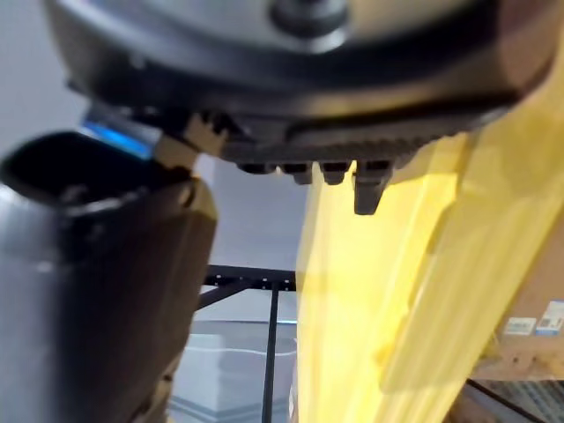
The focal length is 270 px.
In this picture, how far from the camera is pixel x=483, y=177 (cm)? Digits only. 9.5
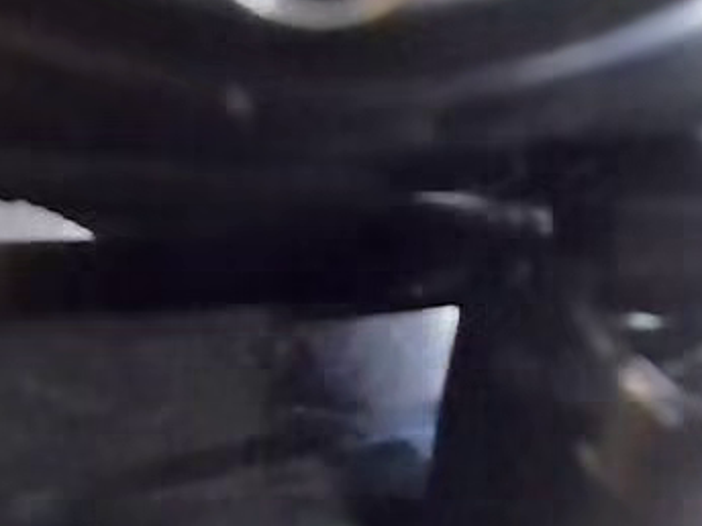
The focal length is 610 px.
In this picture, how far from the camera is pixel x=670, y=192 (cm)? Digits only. 5.2
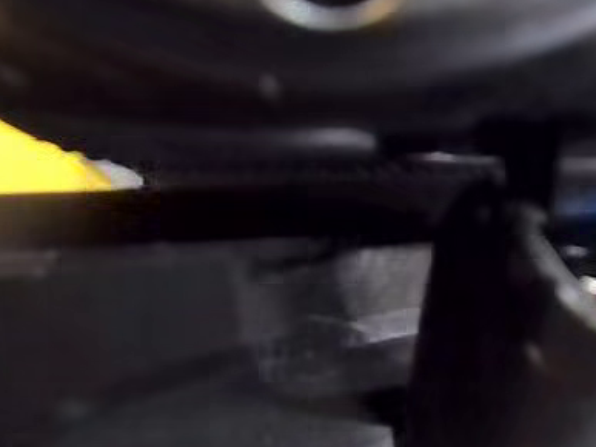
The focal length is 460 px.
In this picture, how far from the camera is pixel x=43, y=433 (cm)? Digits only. 7.5
